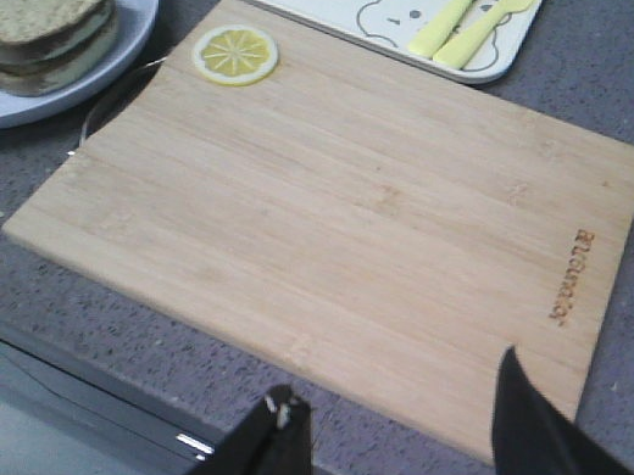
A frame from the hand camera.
How far apart are the fingertips and the plate located at (134, 24)?
About 0.411 m.
Distance of the bread located at (57, 24) from the lens?
Close to 0.385 m.
With a tolerance of 0.05 m, is the gripper pointed at the cutting board located at (374, 224)?
Yes
find the forward offset of the cutting board located at (374, 224) from the fingertips along the approach axis
Approximately 0.243 m.
left or right for the bread located at (57, 24)
It's left for the bread located at (57, 24).
In the tool frame, what's the up-or-down component of the offset to the bread located at (57, 24) from the tool axis?
About 0.076 m up.
